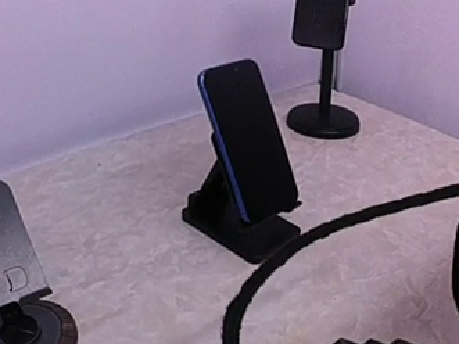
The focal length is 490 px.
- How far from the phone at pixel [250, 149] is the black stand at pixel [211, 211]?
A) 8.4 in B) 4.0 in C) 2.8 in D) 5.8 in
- B
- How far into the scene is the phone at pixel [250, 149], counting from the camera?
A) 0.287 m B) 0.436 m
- B
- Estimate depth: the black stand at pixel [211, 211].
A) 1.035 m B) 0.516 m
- B
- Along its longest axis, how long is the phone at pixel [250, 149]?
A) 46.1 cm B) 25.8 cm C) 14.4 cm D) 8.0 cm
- C
